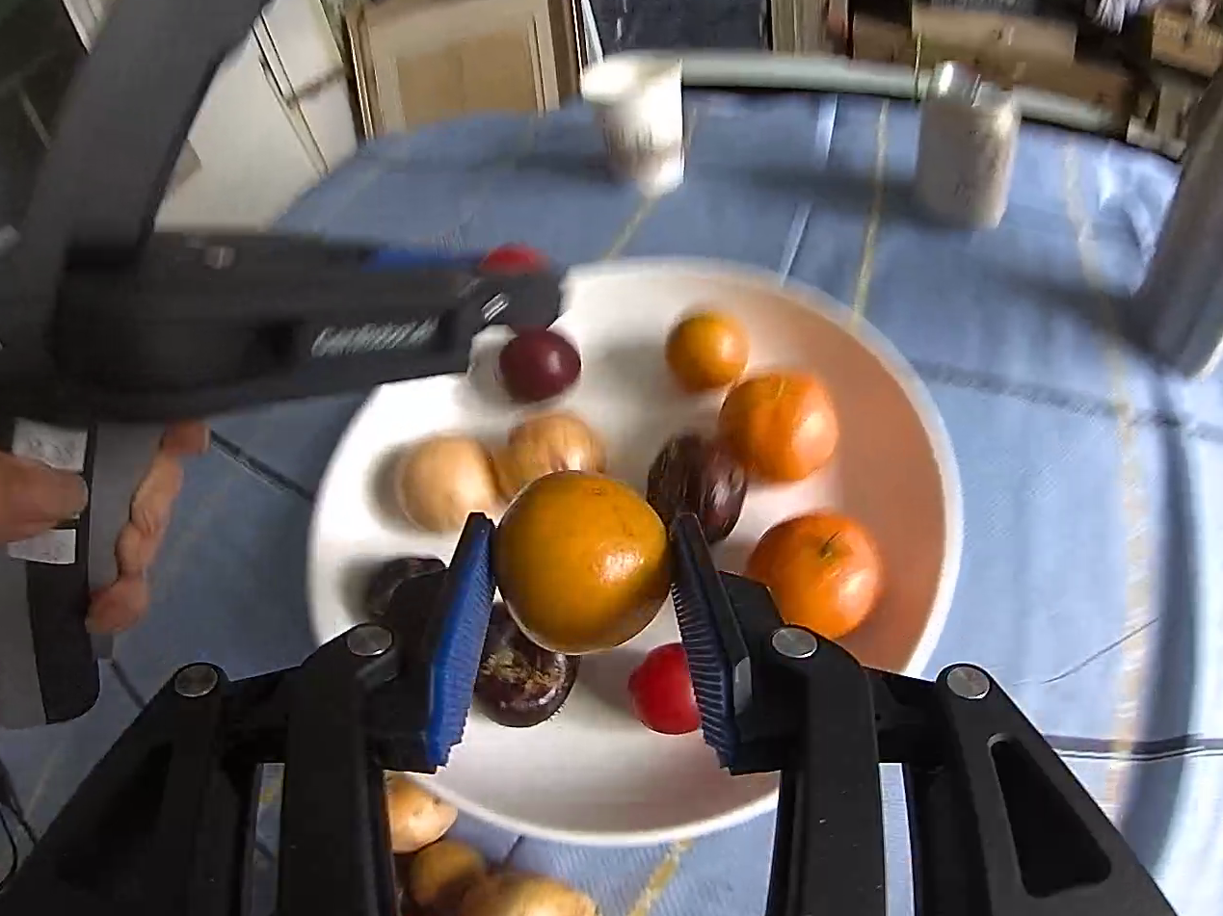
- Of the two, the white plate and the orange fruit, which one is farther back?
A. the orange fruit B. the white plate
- B. the white plate
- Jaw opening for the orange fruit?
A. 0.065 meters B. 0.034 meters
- B. 0.034 meters
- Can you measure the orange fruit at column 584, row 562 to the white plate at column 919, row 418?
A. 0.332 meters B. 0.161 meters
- B. 0.161 meters
